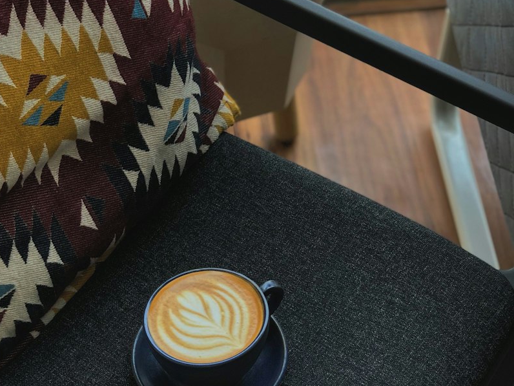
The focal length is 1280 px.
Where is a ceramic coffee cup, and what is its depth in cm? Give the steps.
Location: (195, 310)
Opposite edges: (154, 355), (281, 288)
Size in the image = √((281 − 154)² + (355 − 288)²) = 144 px
Actual size ≈ 13.5 cm
Distance from the camera = focal length × actual size / size in the image = 1280 × 13.5 / 144 = 120.0 cm
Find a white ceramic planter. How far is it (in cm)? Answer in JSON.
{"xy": [257, 37], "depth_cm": 159.4}
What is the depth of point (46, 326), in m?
1.299
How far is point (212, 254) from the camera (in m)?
1.338
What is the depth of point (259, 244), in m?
1.342
